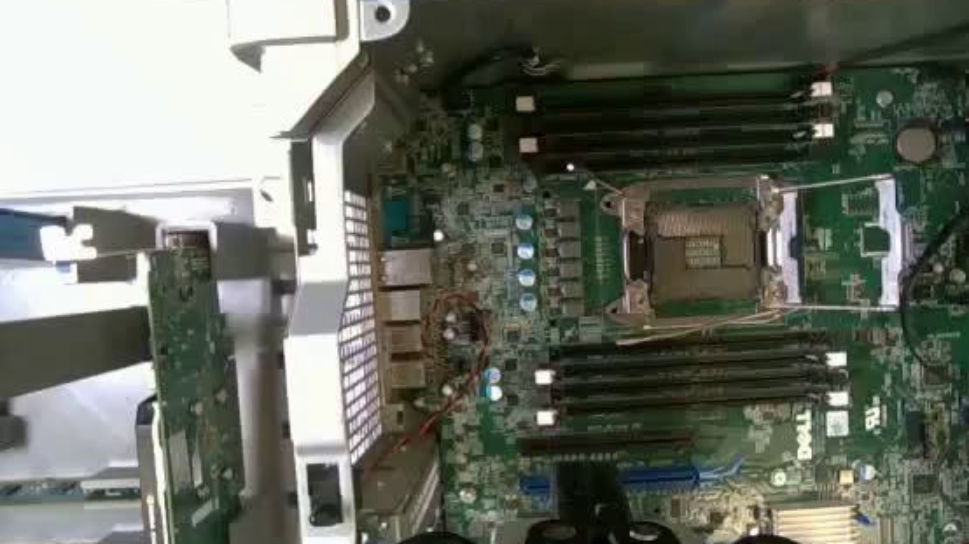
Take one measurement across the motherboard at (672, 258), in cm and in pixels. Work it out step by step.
Real size ≈ 23.6 cm
Edges: (668, 78), (678, 524)
Size in pixels = sqrt((678 - 668)^2 + (524 - 78)^2) = 446 px
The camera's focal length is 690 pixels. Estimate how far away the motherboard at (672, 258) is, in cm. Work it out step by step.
Depth = focal length * real size / size in pixels = 690 * 23.6 / 446 = 36.5 cm
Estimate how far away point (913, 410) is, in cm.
36.8
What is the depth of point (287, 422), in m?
0.379
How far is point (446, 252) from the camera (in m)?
0.360
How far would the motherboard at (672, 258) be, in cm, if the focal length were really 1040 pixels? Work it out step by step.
Depth = focal length * real size / size in pixels = 1040 * 23.6 / 446 = 55.0 cm
